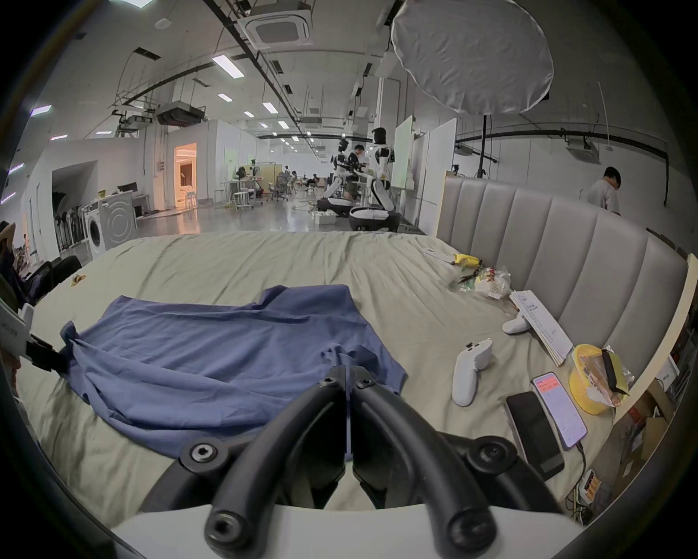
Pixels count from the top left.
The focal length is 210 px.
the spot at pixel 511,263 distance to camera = 1.8ft
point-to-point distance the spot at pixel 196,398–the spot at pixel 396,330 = 1.2ft
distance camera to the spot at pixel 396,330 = 1.2ft
